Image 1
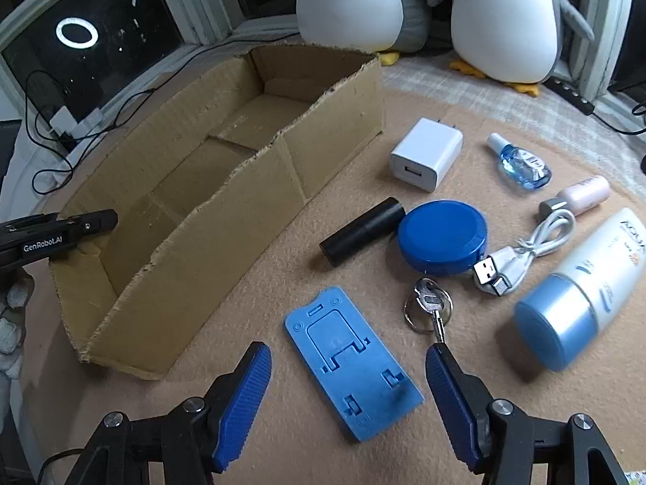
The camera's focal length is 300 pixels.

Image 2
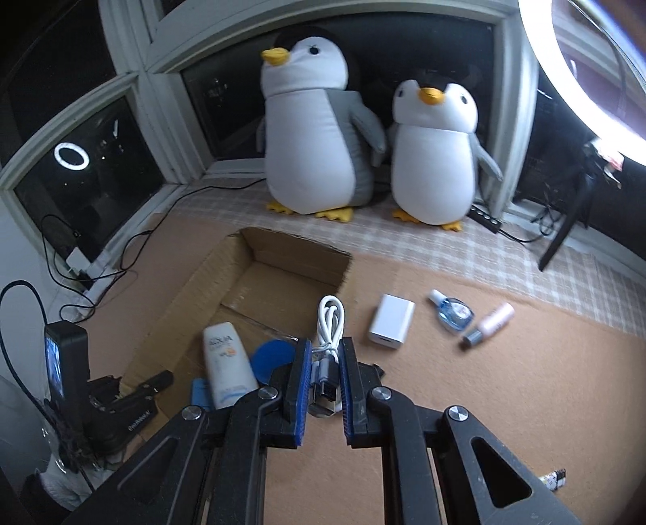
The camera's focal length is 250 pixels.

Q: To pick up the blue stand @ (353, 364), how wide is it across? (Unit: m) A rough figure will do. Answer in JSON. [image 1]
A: {"value_m": 0.04}
